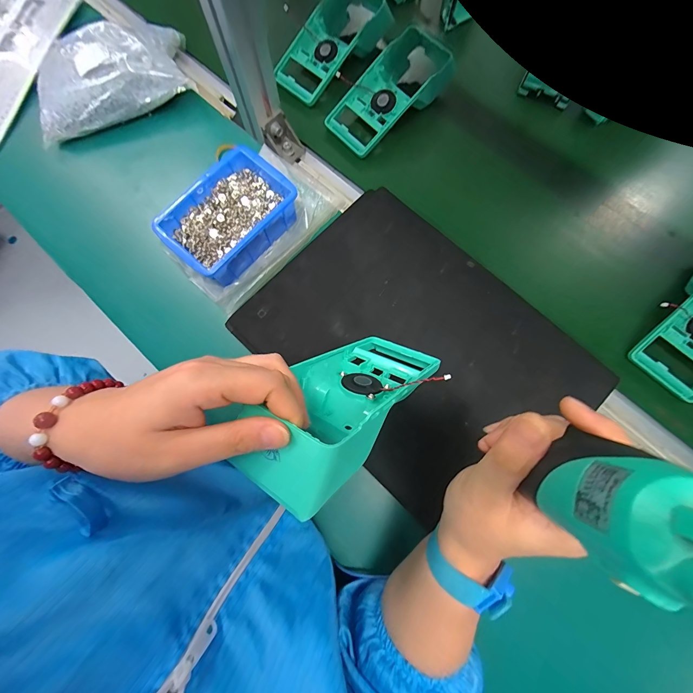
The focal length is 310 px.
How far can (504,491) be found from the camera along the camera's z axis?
0.163m

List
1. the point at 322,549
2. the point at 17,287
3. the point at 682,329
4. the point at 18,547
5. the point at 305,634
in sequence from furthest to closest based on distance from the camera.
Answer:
the point at 17,287 > the point at 682,329 > the point at 322,549 > the point at 305,634 > the point at 18,547

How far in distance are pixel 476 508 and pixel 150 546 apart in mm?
211

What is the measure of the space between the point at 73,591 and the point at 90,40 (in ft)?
2.047

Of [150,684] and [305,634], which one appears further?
[305,634]

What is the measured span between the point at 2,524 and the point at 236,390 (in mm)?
148

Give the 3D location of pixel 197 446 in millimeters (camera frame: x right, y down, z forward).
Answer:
(-82, 55, 170)

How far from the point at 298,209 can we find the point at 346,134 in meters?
0.138

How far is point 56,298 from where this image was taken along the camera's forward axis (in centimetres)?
143.9

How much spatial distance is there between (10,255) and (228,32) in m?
1.503

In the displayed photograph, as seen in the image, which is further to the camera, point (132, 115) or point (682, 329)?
point (132, 115)

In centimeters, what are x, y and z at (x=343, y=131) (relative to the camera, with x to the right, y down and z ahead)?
(-0.4, -29.9, 43.0)

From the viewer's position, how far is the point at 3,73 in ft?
1.496

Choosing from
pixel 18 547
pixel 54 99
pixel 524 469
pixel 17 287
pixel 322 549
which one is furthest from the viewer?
pixel 17 287

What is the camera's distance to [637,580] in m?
0.095

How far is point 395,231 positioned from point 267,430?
0.277 metres

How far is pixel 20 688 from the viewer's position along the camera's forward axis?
14.3 centimetres

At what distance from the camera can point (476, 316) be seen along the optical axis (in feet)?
1.113

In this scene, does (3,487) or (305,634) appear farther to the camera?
(305,634)

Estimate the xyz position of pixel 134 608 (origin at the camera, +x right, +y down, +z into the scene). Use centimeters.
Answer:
(-12.9, 15.9, 18.8)

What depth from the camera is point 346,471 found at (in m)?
0.190

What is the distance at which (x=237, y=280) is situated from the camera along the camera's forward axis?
384 millimetres

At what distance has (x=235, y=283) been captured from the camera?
377 mm
